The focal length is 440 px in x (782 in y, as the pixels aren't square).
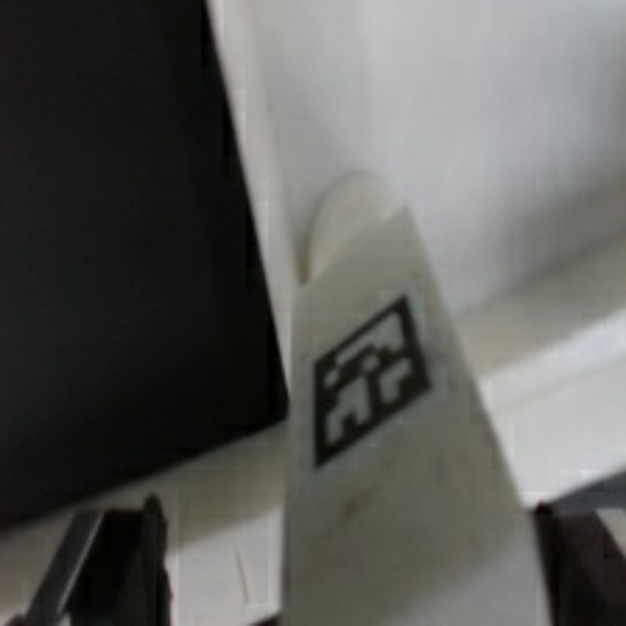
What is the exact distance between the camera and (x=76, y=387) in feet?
0.50

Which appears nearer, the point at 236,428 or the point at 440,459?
the point at 440,459

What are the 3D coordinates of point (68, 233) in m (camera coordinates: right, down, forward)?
(-0.078, -0.013, 0.139)

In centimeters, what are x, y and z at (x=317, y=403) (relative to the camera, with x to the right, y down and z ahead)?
(0.0, 1.0, 8.3)

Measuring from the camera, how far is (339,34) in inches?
5.10

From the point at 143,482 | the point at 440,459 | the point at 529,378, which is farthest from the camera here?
the point at 143,482

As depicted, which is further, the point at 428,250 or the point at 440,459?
the point at 428,250

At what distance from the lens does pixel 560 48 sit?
0.438 feet

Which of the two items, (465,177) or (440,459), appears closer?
(440,459)

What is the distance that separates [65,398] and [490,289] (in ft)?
0.48

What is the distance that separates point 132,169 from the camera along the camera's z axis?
13.6cm

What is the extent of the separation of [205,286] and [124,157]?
33mm

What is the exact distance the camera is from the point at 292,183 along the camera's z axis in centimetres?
13.7

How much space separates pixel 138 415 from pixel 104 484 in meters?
0.02

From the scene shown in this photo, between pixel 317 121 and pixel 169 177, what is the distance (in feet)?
0.15

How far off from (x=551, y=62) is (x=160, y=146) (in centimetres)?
12.0

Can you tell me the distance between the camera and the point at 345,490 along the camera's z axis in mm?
68

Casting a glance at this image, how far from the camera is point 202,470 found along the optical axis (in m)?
0.12

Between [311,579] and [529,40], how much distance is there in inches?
4.58

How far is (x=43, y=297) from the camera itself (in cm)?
14.3

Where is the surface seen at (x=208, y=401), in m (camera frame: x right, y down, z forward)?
(-0.039, 0.018, 0.156)

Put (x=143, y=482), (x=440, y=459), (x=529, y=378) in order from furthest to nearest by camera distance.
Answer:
(x=143, y=482), (x=529, y=378), (x=440, y=459)

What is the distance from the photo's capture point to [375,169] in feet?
0.45
